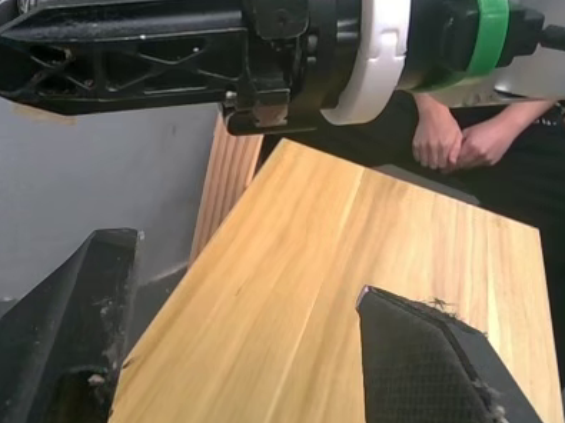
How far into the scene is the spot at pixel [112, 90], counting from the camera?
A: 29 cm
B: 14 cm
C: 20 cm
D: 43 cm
B: 14 cm
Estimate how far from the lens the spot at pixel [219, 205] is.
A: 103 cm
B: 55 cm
B: 55 cm
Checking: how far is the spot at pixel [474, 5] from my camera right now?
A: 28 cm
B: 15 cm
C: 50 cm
B: 15 cm
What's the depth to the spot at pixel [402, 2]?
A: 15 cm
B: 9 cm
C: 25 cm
A: 15 cm
